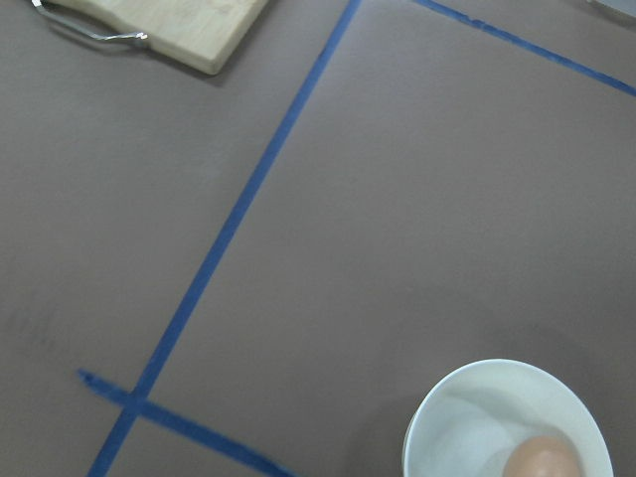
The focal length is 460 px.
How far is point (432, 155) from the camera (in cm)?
37.1
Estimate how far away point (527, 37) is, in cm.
42.5
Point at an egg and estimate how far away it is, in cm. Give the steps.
Location: (544, 456)
Endpoints: (510, 456), (575, 456)
Apparent size = 575 - 510 = 65 px
Real size ≈ 4.0 cm
Depth = focal length · real size / apparent size = 460 · 4.0 / 65 = 28.3 cm
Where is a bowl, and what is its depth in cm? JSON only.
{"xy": [491, 404], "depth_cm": 31.5}
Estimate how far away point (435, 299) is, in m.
0.329
